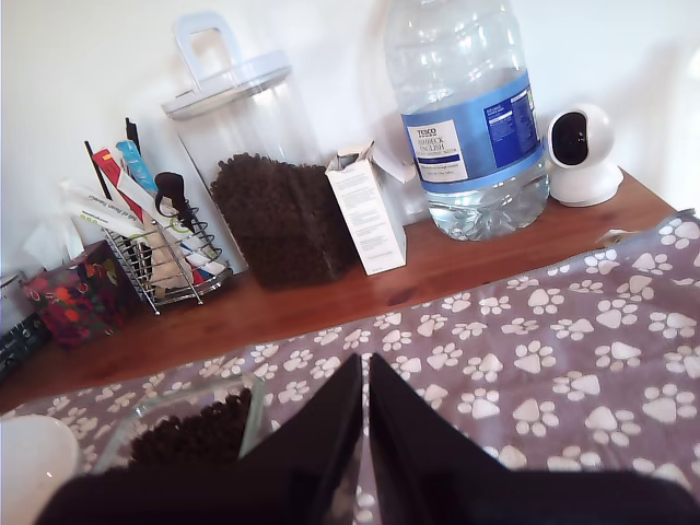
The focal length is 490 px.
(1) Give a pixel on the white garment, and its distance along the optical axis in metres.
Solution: I'd need a view that shows the white garment, and this one doesn't.
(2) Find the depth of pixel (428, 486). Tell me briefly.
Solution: It's roughly 0.068 metres from the lens.
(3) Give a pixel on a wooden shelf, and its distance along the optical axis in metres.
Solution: (461, 268), 0.581 metres
